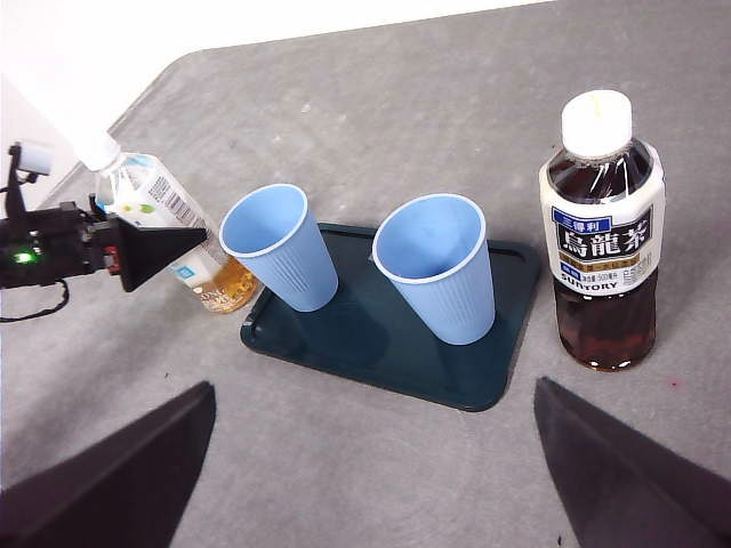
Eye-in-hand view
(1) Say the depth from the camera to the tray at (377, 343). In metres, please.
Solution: I'd estimate 0.450 metres.
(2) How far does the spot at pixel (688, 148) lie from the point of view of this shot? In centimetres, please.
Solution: Around 46.2 centimetres.
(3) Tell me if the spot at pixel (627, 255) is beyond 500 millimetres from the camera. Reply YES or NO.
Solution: NO
